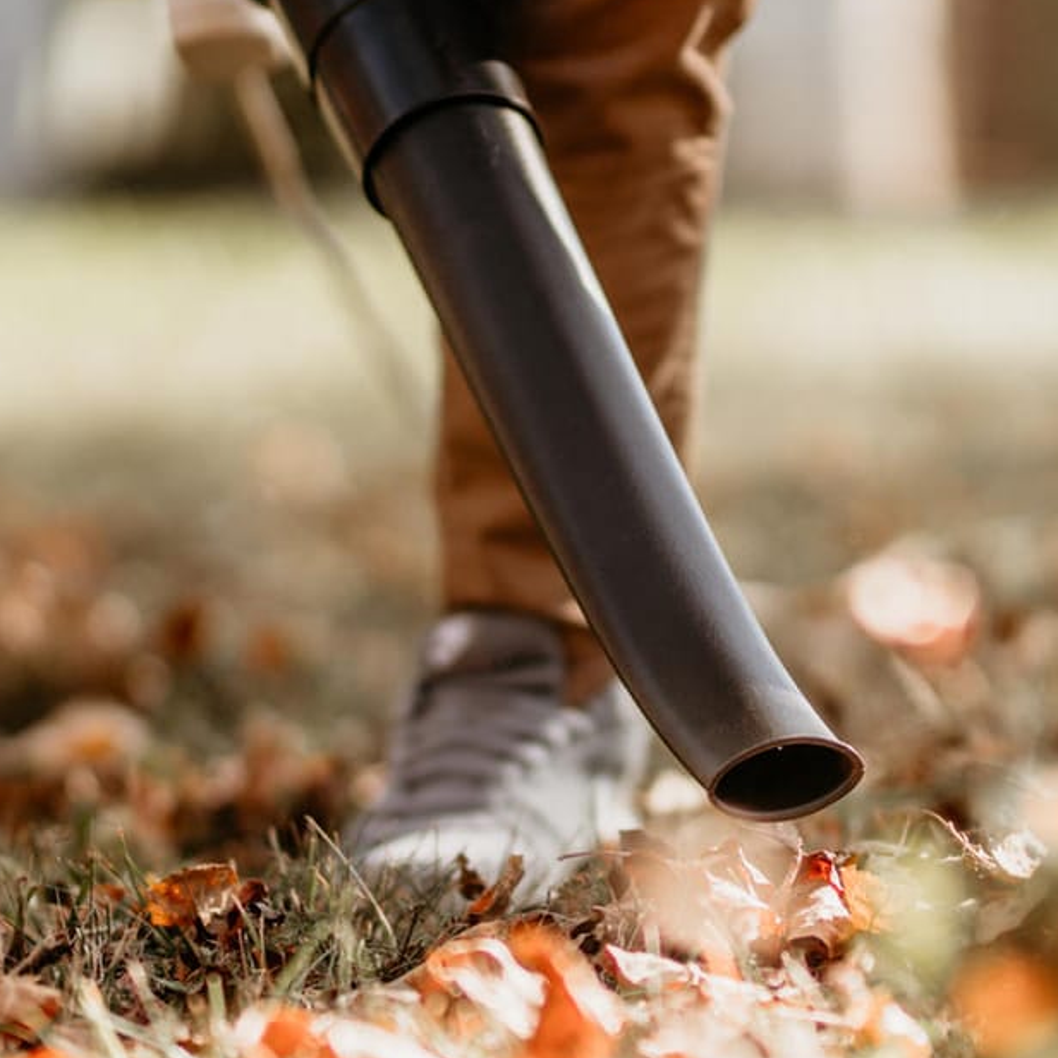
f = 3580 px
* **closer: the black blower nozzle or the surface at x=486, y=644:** the black blower nozzle
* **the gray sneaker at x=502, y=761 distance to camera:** 2.20 meters
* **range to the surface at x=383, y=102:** 2.02 meters
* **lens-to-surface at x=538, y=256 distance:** 1.98 meters
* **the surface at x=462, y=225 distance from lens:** 1.99 meters
